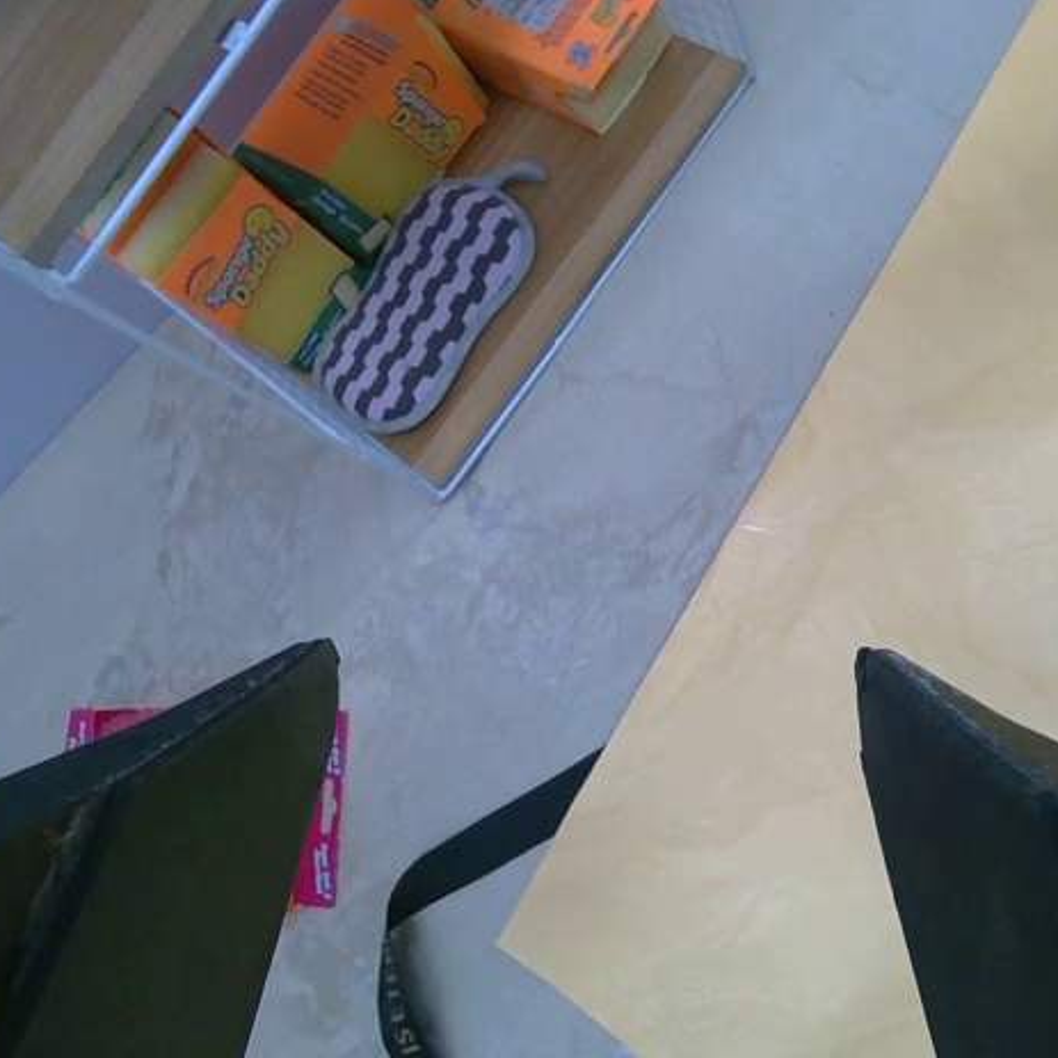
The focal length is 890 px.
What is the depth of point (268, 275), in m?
0.47
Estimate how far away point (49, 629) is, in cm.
55.8
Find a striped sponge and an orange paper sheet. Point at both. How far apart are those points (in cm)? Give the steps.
Striped sponge: at (428, 300), depth ~ 49.1 cm
Orange paper sheet: at (1038, 419), depth ~ 40.8 cm
Gap in the image plane ~ 31.0 cm
Depth gap = 49.1 - 40.8 = 8.3 cm
Distance = sqrt(gap in the image plane**2 + depth gap**2) = sqrt(31.0**2 + 8.3**2) = 32.1 cm
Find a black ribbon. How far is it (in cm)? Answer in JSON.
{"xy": [469, 864], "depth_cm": 43.7}
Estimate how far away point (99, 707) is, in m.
0.53
